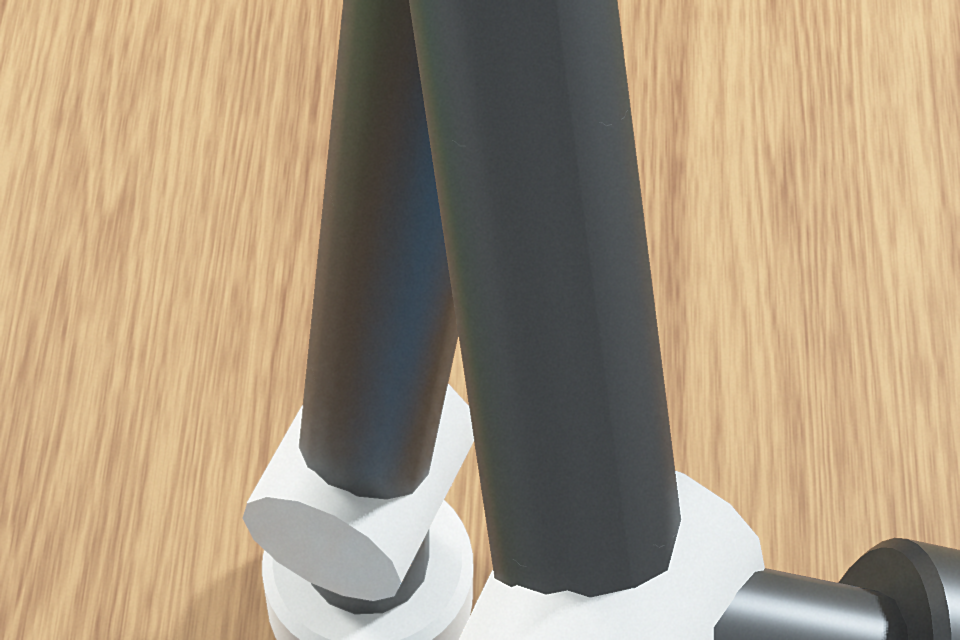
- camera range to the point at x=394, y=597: 0.810m
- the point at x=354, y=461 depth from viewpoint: 0.718m
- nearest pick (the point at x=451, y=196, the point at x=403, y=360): The point at x=451, y=196
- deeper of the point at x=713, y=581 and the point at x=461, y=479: The point at x=461, y=479
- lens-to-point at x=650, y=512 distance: 0.505m
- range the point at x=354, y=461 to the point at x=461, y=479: 0.172m
